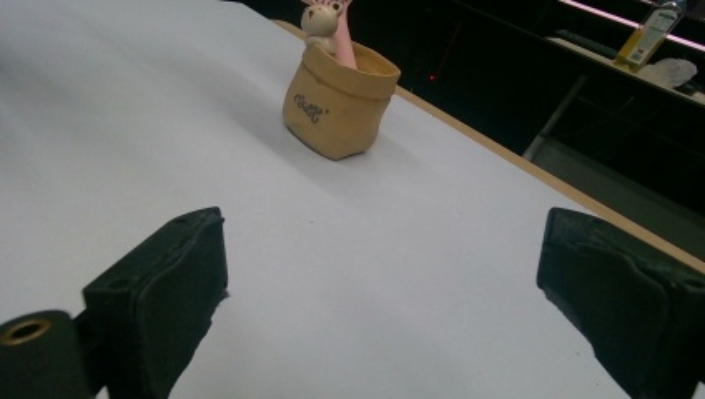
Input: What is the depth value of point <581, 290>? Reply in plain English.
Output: The distance between the lens and point <581, 290> is 0.08 m.
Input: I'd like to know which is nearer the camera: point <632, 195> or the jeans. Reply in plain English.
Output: No jeans in view, so I can't say.
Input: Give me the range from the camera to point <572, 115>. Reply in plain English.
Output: From the lens, point <572, 115> is about 1.46 m away.
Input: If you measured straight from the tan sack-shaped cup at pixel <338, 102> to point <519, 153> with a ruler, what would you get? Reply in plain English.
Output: The distance from the tan sack-shaped cup at pixel <338, 102> to point <519, 153> is 1.54 m.
